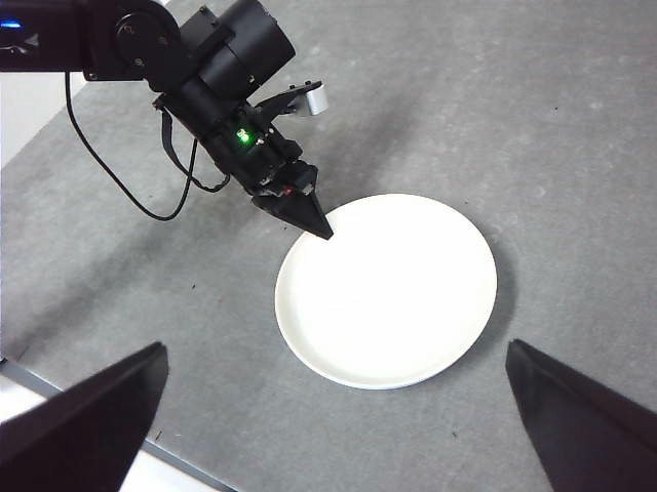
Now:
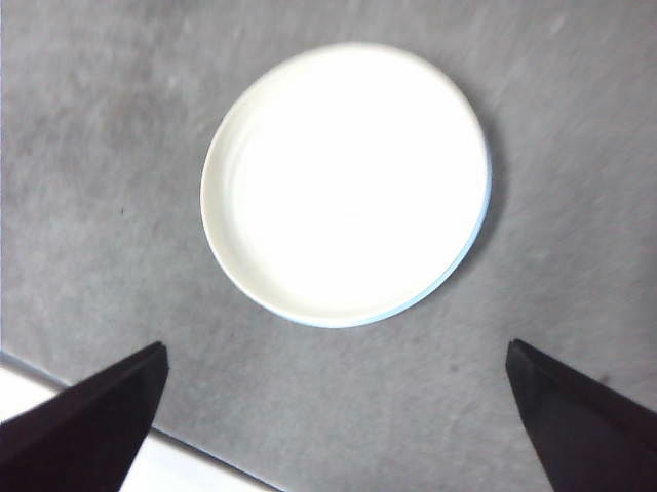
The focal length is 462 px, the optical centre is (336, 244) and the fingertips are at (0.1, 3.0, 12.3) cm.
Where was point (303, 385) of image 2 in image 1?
[329, 440]
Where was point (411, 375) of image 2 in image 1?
[419, 438]
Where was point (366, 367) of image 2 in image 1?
[384, 428]
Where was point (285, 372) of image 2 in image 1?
[316, 428]
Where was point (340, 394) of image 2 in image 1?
[360, 449]
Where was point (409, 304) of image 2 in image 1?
[424, 378]
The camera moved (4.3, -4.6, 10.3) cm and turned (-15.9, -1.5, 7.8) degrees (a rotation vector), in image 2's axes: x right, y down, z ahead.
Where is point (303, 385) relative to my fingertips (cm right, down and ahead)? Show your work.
Same point in image 1: (329, 440)
Lens distortion: small
With the camera's turn undone = (329, 440) rotated by (15.9, 1.5, -7.8) degrees = (358, 300)
Disparity in y = 300 - 385 = -85 px
Pixels from centre = 300 - 244 = 56 px
Depth = (focal length · move down - pixels from centre · move ahead) / disparity = (462 · (-4.6) - 56 · 10.3) / (-85) = (-2125.2 - 576.8) / (-85) = -2702 / (-85) = 31.8 cm
Right of the camera = (x - centre x) · depth / focal length = (303 - 336) · 31.8 / 462 = -2.3 cm
Down from the camera = (y - centre y) · depth / focal length = (385 - 244) · 31.8 / 462 = 9.7 cm
Offset = (right, down, depth) - fingertips = (-2.3, 9.7, 31.8) - (0.1, 3.0, 12.3) = (-2.4, 6.7, 19.5) cm
Between the fingers? no
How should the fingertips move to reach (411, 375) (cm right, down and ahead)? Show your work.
Same point in image 1: (419, 438)
Lens distortion: small
With the camera's turn undone = (419, 438) rotated by (15.9, 1.5, -7.8) degrees = (441, 288)
Disparity in y = 288 - 375 = -87 px
Pixels from centre = 288 - 244 = 44 px
Depth = (focal length · move down - pixels from centre · move ahead) / disparity = (462 · (-4.6) - 44 · 10.3) / (-87) = (-2125.2 - 453.2) / (-87) = -2578.4 / (-87) = 29.6 cm
Right of the camera = (x - centre x) · depth / focal length = (411 - 336) · 29.6 / 462 = 4.8 cm
Down from the camera = (y - centre y) · depth / focal length = (375 - 244) · 29.6 / 462 = 8.4 cm
Offset = (right, down, depth) - fingertips = (4.8, 8.4, 29.6) - (0.1, 3.0, 12.3) = (4.7, 5.4, 17.3) cm
Between the fingers? no
